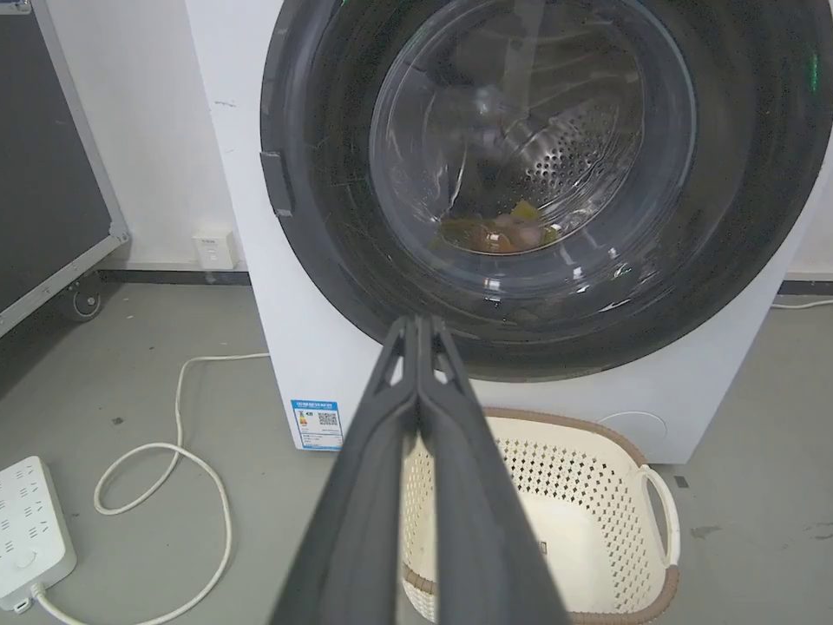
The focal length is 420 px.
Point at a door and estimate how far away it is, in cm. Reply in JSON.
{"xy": [324, 225], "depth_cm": 43.0}
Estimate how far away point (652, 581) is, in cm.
41.8
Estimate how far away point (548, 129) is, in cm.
42.7
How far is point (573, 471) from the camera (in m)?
0.589
